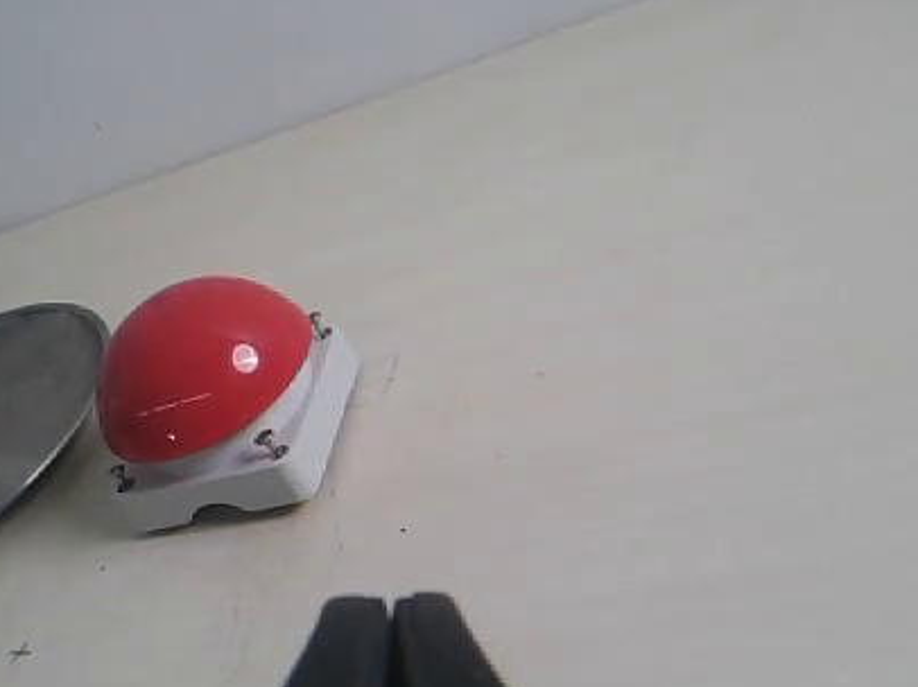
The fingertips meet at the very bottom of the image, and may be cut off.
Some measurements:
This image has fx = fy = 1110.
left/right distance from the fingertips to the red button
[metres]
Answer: 0.061 to the left
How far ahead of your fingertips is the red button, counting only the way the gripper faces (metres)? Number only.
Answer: 0.285
